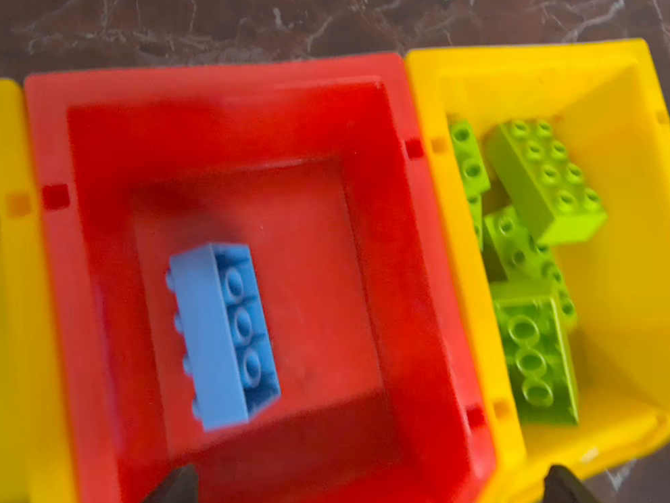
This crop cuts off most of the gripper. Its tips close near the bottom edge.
The studs-up brick at pixel <562, 210> within 27 cm of the fingers' ends? Return a boolean.
true

The blue studded plastic brick at pixel <229, 362> on the left side of the tool? Return a boolean.
true

How far in the gripper's pointing direction does the blue studded plastic brick at pixel <229, 362> lie beyond the fingertips in cm? Just the number.
7.1

